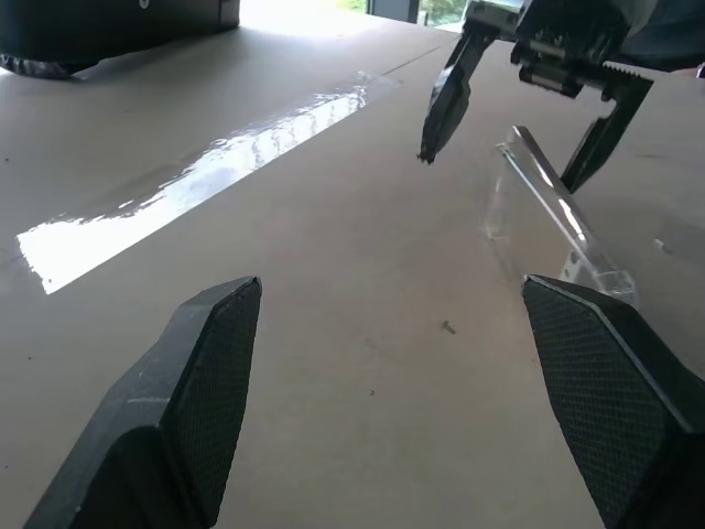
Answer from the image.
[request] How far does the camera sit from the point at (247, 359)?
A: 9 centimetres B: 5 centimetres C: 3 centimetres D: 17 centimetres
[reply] A
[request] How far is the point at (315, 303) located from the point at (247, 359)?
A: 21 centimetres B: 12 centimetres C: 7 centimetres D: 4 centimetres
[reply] B
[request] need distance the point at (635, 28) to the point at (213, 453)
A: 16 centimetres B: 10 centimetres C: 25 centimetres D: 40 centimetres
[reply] C
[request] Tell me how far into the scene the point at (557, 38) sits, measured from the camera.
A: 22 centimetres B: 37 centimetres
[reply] A
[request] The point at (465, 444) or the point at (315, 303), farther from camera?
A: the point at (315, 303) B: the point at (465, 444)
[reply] A
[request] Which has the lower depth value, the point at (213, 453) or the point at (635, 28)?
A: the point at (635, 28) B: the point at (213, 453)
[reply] B
